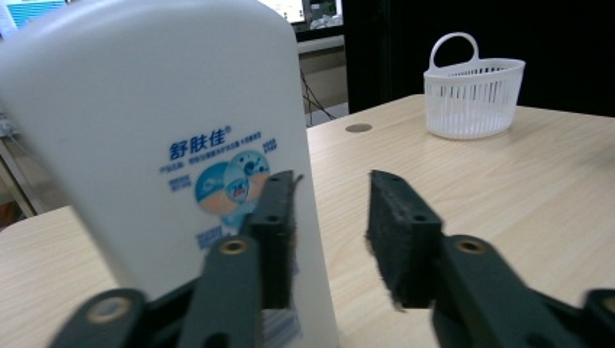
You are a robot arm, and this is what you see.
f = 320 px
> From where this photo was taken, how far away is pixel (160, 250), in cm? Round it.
11 centimetres
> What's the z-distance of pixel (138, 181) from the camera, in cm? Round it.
10 centimetres
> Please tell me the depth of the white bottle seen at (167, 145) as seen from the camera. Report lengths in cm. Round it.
10 centimetres
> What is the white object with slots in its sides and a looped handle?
A small plastic basket
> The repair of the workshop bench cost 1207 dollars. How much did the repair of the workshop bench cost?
The repair cost 1207 dollars.
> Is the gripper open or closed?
Open
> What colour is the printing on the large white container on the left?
Blue
